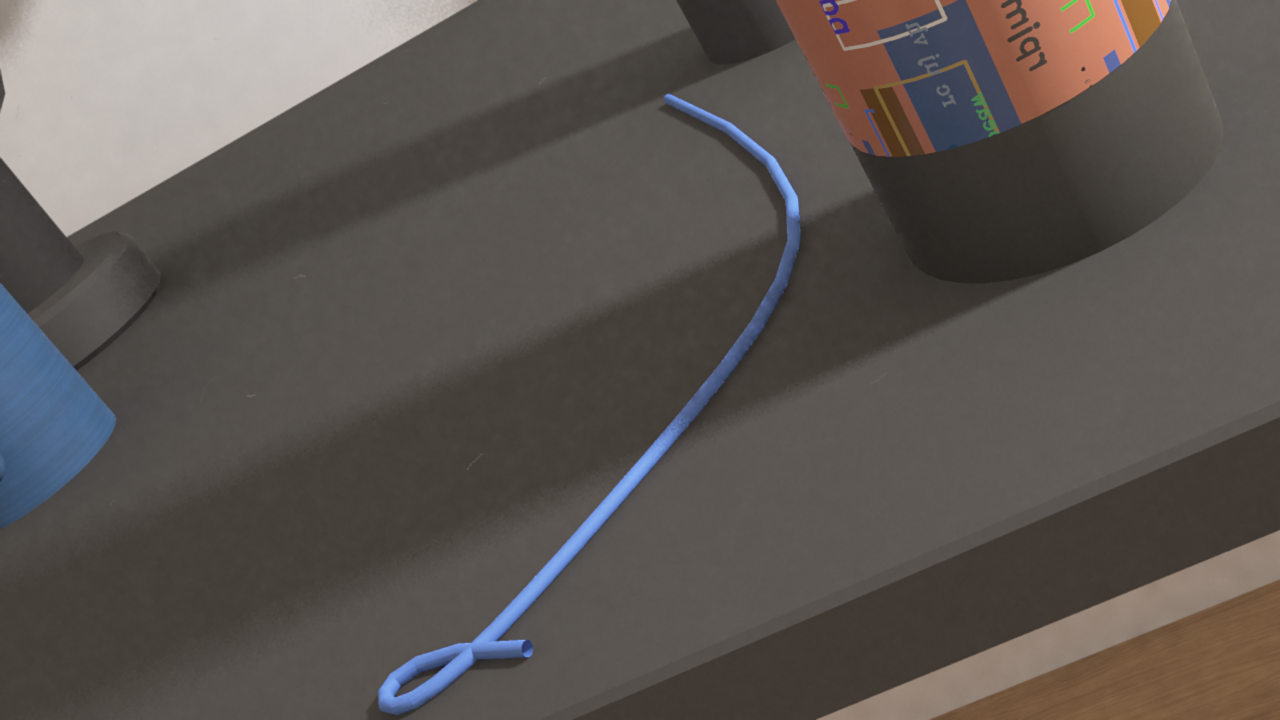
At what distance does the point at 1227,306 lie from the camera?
30.8 cm

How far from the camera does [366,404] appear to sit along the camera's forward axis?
1.694 feet

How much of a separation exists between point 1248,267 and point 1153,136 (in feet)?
0.144

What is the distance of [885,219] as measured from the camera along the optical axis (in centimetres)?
42.3

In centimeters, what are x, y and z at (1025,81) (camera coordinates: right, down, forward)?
(8.9, -6.4, 32.9)

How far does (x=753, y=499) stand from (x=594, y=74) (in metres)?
0.412

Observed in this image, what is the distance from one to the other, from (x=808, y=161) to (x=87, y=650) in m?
0.289

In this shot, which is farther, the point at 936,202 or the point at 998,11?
the point at 936,202

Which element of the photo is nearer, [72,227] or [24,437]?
[24,437]

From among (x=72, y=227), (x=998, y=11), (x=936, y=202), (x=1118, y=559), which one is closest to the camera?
(x=1118, y=559)

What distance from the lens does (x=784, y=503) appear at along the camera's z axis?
33.4cm

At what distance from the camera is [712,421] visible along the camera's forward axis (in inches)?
14.99

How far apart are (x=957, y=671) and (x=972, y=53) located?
1134 mm

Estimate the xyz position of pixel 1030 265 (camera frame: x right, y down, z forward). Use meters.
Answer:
(0.097, -0.023, 0.356)

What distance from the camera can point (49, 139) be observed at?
1110 millimetres

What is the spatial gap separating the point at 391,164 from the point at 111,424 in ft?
0.696

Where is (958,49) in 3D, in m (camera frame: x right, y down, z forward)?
(0.073, -0.071, 0.327)

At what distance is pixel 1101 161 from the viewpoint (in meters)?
0.340

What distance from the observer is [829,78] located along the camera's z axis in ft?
1.169

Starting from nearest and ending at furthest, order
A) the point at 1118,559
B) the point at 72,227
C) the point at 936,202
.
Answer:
the point at 1118,559, the point at 936,202, the point at 72,227

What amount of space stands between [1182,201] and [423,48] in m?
0.717

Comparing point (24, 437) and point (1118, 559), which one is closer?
point (1118, 559)

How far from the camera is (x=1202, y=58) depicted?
40.2 cm
